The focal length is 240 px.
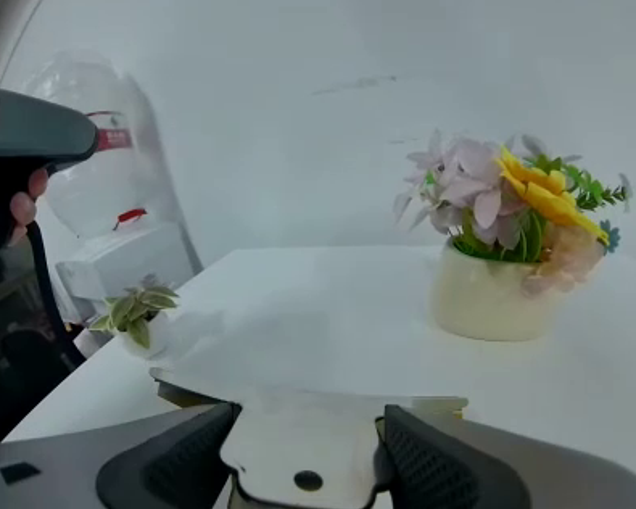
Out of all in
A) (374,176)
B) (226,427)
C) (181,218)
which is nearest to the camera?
(226,427)

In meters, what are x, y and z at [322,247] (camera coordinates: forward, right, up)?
(0.492, 0.010, 0.015)

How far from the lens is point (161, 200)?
25.18 inches

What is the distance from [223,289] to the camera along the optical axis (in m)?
0.370

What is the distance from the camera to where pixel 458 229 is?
0.221m

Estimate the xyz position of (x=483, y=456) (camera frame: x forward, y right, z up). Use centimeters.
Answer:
(4.2, 4.3, -5.0)

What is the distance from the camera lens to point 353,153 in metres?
0.473

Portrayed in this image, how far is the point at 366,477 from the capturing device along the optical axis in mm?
58

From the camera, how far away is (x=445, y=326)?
8.77 inches

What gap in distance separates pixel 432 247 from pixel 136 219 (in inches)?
28.18

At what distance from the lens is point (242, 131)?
0.518m

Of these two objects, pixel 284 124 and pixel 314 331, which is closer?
pixel 314 331

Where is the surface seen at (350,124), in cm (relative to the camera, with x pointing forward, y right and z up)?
(45.6, 6.3, 25.4)

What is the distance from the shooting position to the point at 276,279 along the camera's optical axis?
0.379m

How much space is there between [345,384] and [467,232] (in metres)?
0.161

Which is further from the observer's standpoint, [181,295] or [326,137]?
[326,137]

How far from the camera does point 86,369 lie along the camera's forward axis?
0.205 m

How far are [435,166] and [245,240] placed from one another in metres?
0.491

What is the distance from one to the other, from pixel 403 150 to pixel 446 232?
27.8cm

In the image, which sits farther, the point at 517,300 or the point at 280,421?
the point at 517,300

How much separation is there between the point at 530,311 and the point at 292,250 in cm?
40.7

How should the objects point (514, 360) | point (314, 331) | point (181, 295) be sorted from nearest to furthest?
point (514, 360) → point (314, 331) → point (181, 295)

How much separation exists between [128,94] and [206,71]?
257 millimetres
